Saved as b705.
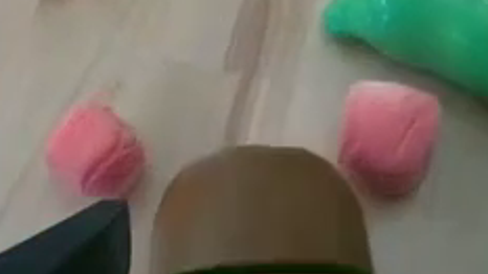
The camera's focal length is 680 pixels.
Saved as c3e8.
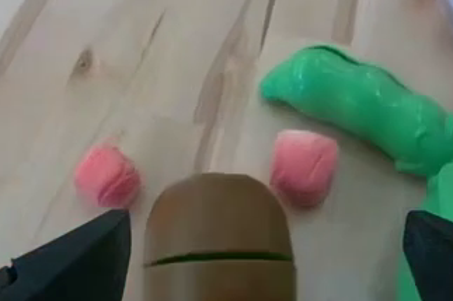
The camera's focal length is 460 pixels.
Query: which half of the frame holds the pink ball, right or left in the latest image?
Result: right
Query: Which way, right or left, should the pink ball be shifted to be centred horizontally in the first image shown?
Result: left
